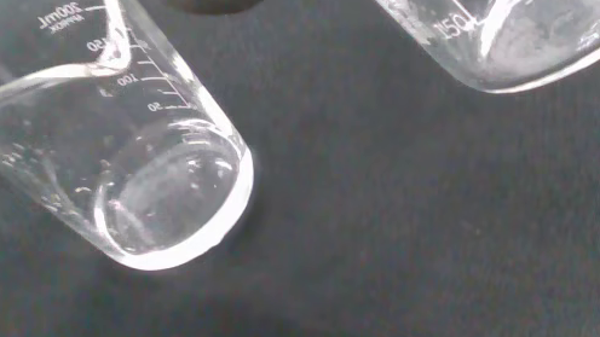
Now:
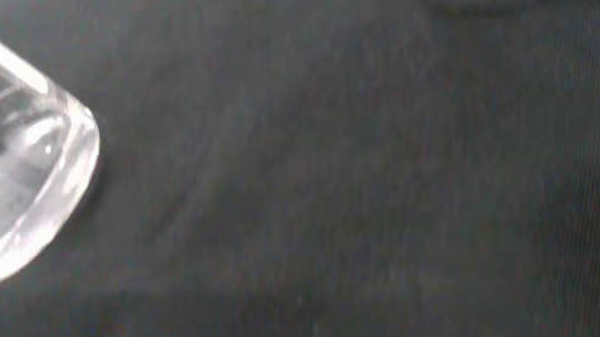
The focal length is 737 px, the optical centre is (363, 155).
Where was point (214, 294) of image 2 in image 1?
out of view
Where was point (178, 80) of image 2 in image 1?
[328, 136]
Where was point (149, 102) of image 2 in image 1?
[299, 147]
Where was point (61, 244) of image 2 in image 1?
[220, 255]
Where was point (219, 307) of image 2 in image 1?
out of view
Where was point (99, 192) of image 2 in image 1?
[255, 219]
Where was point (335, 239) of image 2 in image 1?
out of view
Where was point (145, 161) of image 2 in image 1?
[300, 205]
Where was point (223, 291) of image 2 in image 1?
out of view
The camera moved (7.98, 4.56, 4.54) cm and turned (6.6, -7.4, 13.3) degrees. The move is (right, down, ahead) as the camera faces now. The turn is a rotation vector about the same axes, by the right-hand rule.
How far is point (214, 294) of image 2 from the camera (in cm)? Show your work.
Match in image 1: out of view, so can't triangulate
Depth: about 16.2 cm
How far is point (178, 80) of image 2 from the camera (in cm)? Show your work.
Match in image 1: (328, 136)
Lens distortion: small
With the camera's turn undone = (328, 136) rotated by (-6.6, 7.4, -13.3) degrees = (429, 218)
Parallax in x = 429 - 178 = 251 px
Pixels from centre = 429 - 363 = 66 px
Depth = (focal length * move right - pixels from centre * move ahead) / parallax = (737 * 7.98 - 66 * 4.54) / 251 = (5881.26 - 299.64) / 251 = 5581.62 / 251 = 22.2 cm
